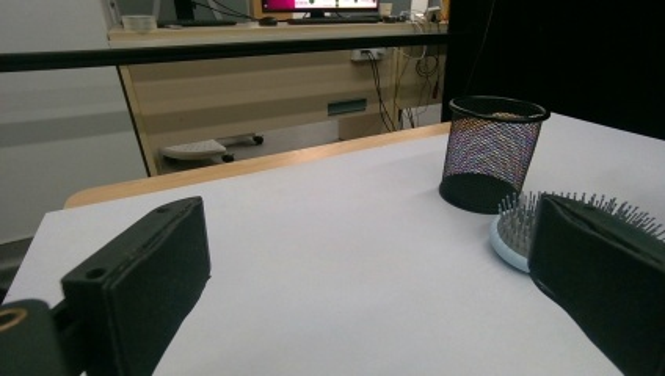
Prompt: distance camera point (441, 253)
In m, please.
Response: Approx. 0.285 m

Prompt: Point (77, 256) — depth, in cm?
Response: Approx. 28.2 cm

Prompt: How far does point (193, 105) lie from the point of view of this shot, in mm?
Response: Approx. 1344 mm

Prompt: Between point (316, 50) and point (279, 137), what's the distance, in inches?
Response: Approx. 49.7 in

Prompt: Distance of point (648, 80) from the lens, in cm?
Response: Approx. 110.2 cm

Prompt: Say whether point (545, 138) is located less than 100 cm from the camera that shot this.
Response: Yes

